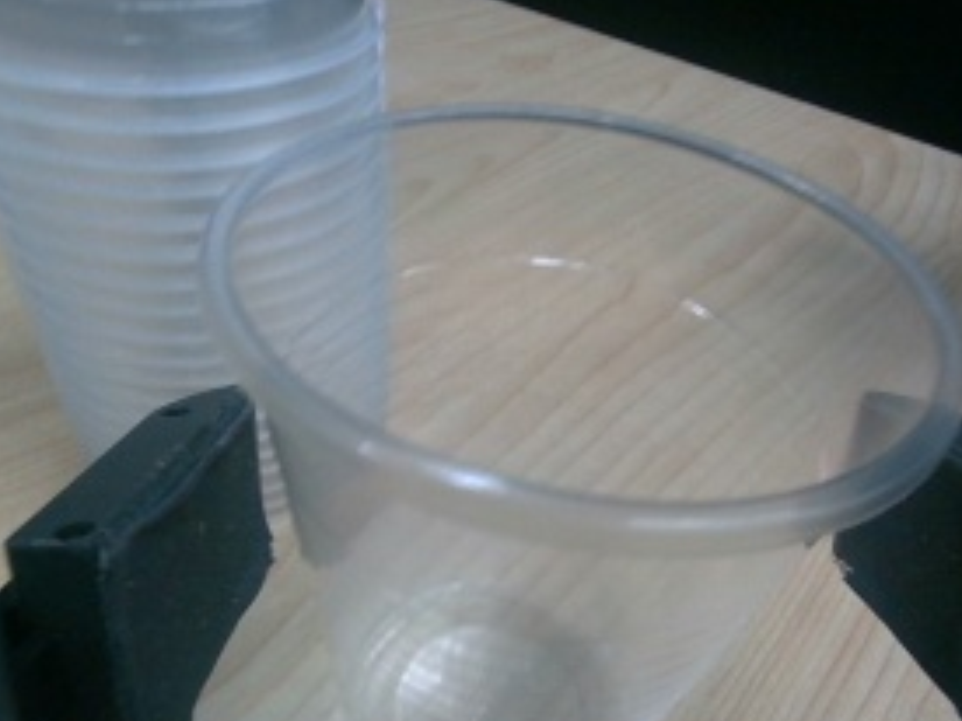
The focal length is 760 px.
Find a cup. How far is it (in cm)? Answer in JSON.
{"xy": [697, 260], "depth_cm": 10.9}
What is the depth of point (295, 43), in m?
0.110
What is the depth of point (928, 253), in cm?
28.4
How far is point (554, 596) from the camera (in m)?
0.064
